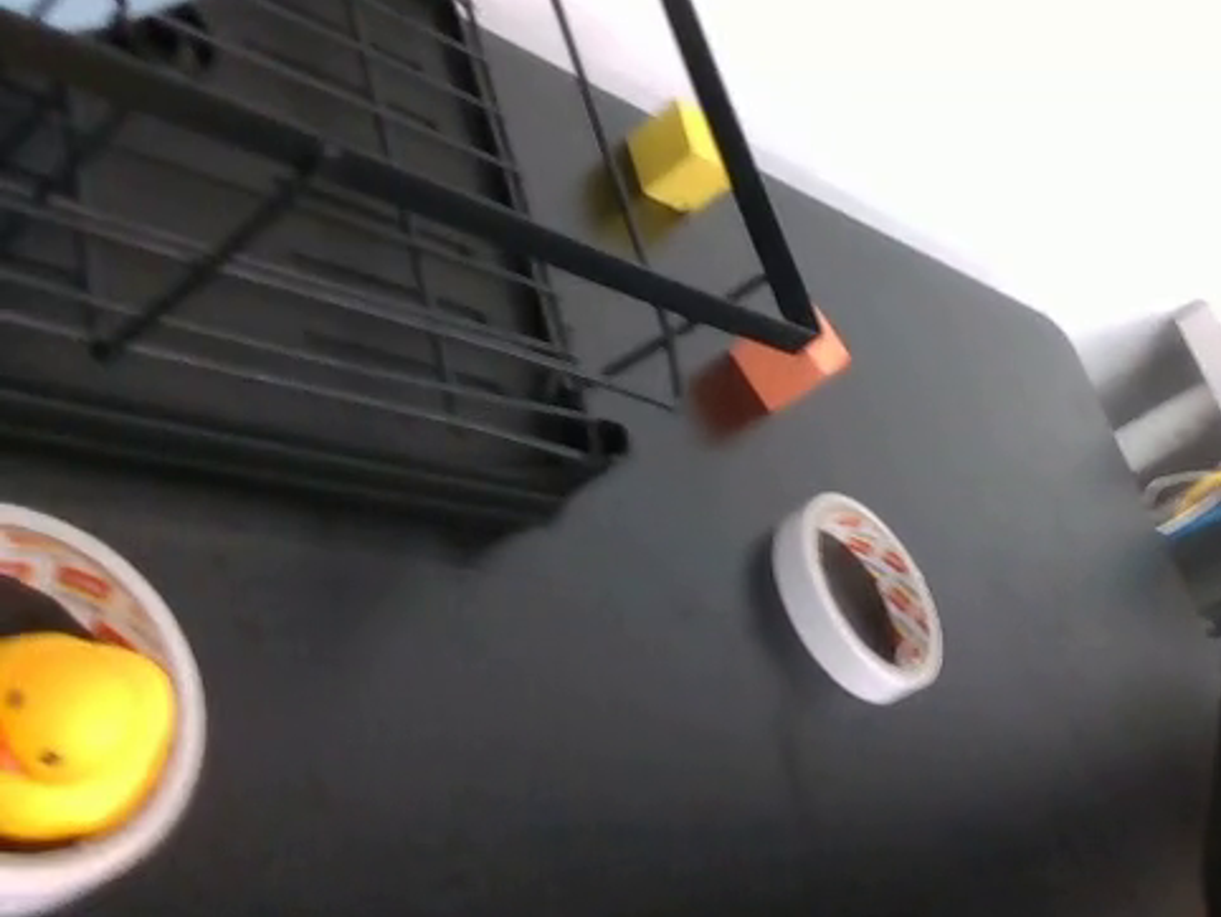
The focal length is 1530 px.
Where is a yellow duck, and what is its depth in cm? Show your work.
Location: (87, 710)
Edge pixels: (88, 642), (88, 834)
Size in the image = 834 - 642 = 192 px
True size ≈ 4.3 cm
Distance from the camera = focal length * true size / size in the image = 1530 * 4.3 / 192 = 34.3 cm
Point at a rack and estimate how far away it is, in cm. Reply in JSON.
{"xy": [178, 165], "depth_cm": 49.6}
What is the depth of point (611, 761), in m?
0.538
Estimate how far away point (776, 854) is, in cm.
58.2
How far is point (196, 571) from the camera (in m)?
0.439
